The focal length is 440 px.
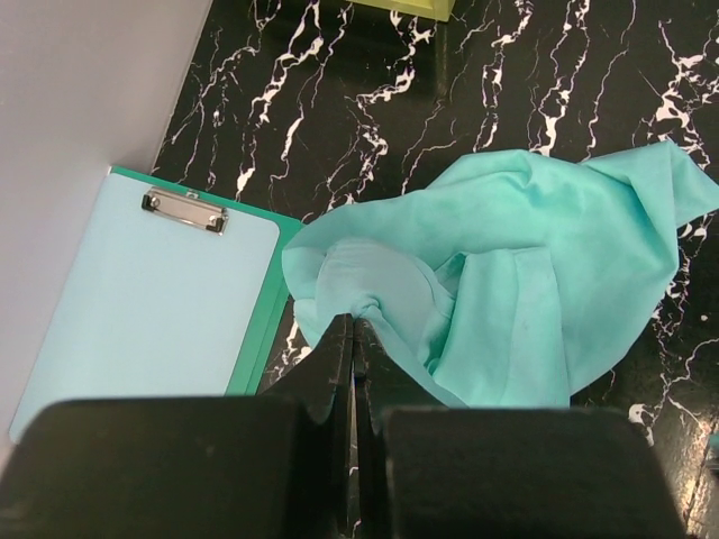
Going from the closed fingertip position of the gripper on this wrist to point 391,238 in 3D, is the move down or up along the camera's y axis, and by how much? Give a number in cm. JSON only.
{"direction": "up", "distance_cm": 4.8}

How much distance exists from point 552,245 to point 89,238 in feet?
1.557

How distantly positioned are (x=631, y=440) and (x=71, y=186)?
534 millimetres

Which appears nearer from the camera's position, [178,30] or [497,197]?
[497,197]

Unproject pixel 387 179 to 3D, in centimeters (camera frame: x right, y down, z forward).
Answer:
(2.6, -9.4, 43.4)

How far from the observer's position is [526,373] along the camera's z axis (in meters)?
0.333

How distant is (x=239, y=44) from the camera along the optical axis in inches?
19.07

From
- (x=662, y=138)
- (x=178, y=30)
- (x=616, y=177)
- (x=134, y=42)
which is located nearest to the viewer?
(x=616, y=177)

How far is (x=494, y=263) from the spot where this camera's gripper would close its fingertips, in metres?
0.231

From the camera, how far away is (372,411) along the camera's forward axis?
0.074 metres

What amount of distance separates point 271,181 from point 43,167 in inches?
8.44

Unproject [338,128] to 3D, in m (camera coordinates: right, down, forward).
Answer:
(-0.023, -0.149, 0.450)

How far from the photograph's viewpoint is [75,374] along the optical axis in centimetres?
46.5

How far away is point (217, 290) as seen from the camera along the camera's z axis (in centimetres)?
45.1

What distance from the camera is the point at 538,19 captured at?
0.423m

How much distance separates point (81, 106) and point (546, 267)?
1.518 feet

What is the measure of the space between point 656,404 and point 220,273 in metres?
0.419

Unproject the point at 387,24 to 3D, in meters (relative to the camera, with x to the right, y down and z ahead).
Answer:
(0.027, -0.260, 0.453)

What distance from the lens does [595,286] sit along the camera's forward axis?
0.366 metres

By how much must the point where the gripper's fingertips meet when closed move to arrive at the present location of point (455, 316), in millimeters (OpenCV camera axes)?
(73, 13, 182)

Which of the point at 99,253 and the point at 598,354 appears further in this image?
the point at 99,253

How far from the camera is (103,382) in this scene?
1.506 ft

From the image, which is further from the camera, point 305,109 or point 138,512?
point 305,109

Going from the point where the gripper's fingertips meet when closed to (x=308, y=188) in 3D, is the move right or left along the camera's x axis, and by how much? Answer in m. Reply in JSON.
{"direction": "left", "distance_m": 0.052}

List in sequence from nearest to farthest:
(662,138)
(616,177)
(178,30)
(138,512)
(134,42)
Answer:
1. (138,512)
2. (616,177)
3. (662,138)
4. (134,42)
5. (178,30)

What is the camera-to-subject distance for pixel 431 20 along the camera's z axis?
44.4 cm

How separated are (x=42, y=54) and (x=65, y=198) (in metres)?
0.134
